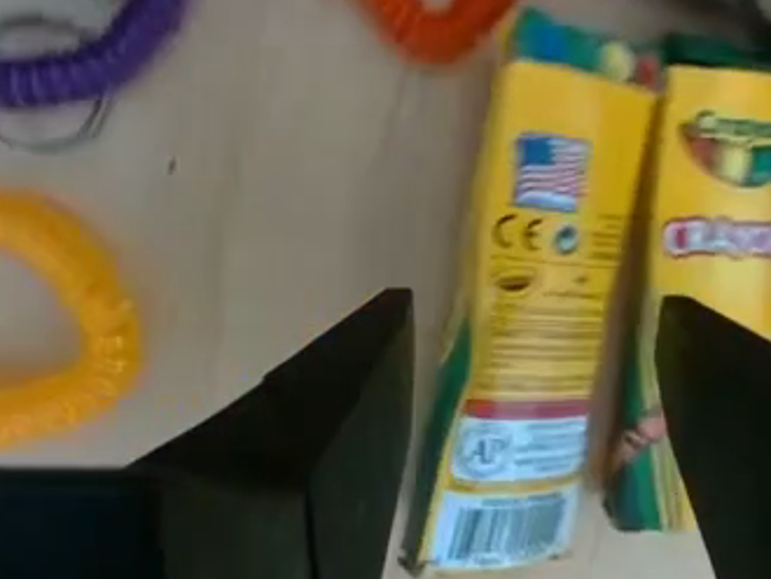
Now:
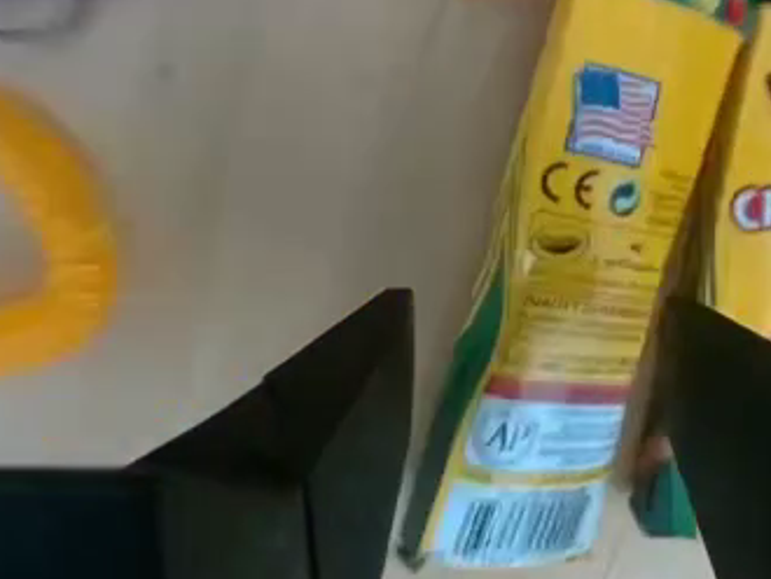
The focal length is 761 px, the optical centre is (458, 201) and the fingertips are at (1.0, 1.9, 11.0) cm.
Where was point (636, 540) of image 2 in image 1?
[611, 536]
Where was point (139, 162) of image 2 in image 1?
[152, 245]
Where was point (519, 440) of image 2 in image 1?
[497, 453]
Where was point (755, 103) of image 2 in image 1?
[672, 150]
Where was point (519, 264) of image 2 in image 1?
[482, 303]
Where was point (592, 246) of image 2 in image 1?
[543, 282]
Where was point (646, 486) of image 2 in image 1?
[615, 487]
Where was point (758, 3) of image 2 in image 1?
[666, 66]
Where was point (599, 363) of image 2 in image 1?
[560, 381]
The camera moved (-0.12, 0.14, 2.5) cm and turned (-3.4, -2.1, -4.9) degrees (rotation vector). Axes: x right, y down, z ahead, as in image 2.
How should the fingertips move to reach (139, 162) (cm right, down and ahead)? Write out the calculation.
Same point in image 1: (152, 245)
Lens distortion: small
With the camera's turn undone = (152, 245) rotated by (3.4, 2.1, 4.9) degrees = (183, 175)
Parallax in x = 183 − 139 = 44 px
Pixels from centre = 183 − 458 = -275 px
Depth = (focal length × move right − pixels from centre × move ahead) / parallax = (761 × (-0.12) − (-275) × 2.5) / 44 = (-91.32 − (-687.5)) / 44 = 596.18 / 44 = 13.5 cm
Right of the camera = (x − centre x) × depth / focal length = (139 − 458) × 13.5 / 761 = -5.7 cm
Down from the camera = (y − centre y) × depth / focal length = (162 − 201) × 13.5 / 761 = -0.7 cm
Offset = (right, down, depth) − fingertips = (-5.7, -0.7, 13.5) − (1.0, 1.9, 11.0) = (-6.7, -2.6, 2.5) cm
If I closed now, would that point be between the fingertips? no
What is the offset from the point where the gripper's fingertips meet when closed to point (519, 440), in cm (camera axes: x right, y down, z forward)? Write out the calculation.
Same point in image 1: (497, 453)
Lens distortion: small
With the camera's turn undone = (497, 453) rotated by (3.4, 2.1, 4.9) degrees = (505, 408)
Parallax in y = 408 − 440 = -32 px
Pixels from centre = 408 − 201 = 207 px
Depth = (focal length × move down − pixels from centre × move ahead) / parallax = (761 × 0.14 − 207 × 2.5) / (-32) = (106.54 − 517.5) / (-32) = -410.96 / (-32) = 12.8 cm
Right of the camera = (x − centre x) × depth / focal length = (519 − 458) × 12.8 / 761 = 1.0 cm
Down from the camera = (y − centre y) × depth / focal length = (440 − 201) × 12.8 / 761 = 4.0 cm
Offset = (right, down, depth) − fingertips = (1.0, 4.0, 12.8) − (1.0, 1.9, 11.0) = (0.0, 2.1, 1.8) cm
If I closed now, would that point be between the fingertips? no
